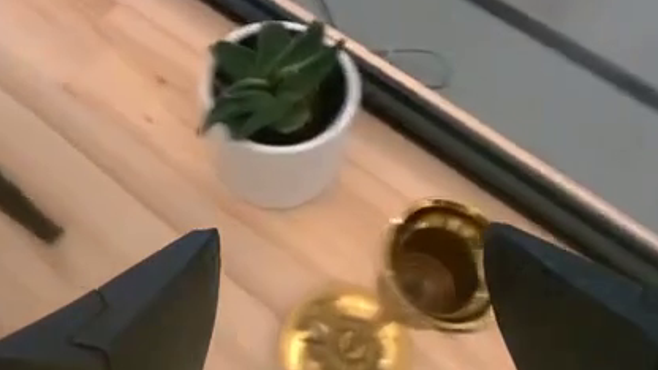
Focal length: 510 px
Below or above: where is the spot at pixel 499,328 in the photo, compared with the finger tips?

below

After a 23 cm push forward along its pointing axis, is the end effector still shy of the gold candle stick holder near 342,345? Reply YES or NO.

NO

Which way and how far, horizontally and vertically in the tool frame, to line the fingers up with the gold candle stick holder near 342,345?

0.5 cm to the right, 12.4 cm down

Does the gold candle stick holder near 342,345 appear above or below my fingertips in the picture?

below

